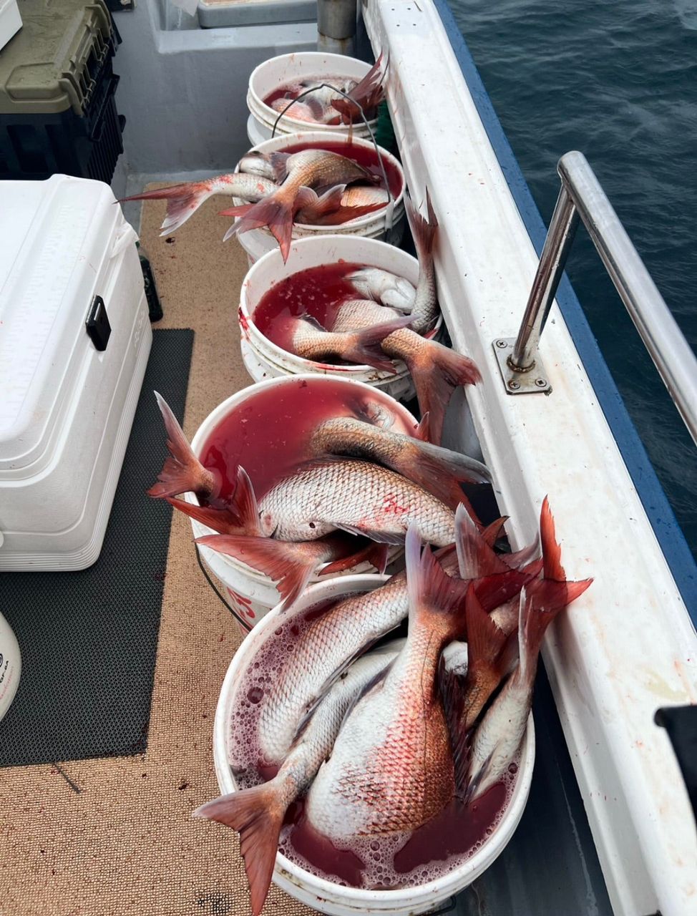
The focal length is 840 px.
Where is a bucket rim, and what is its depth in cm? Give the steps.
Location: (333, 887)
Edges: (242, 642), (465, 887)
Apparent span = √((465 − 242)² + (887 − 642)²) = 331 px
Real span ≈ 31.5 cm
Distance from the camera = focal length × real span ÷ apparent span = 840 × 31.5 ÷ 331 = 79.9 cm
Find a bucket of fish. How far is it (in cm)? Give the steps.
Location: (265, 459)
Edges: (237, 618), (307, 376)
Apparent span = √((307 − 237)² + (618 − 376)²) = 252 px
Real span ≈ 32.4 cm
Distance from the camera = focal length × real span ÷ apparent span = 840 × 32.4 ÷ 252 = 108.0 cm
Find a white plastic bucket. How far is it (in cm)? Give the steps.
Location: (232, 569)
Edges: (242, 634), (307, 376)
Apparent span = √((307 − 242)² + (634 − 376)²) = 266 px
Real span ≈ 32.9 cm
Distance from the camera = focal length × real span ÷ apparent span = 840 × 32.9 ÷ 266 = 103.9 cm
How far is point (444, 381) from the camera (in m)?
1.159
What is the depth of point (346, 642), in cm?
89.8
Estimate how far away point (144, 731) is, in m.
1.256
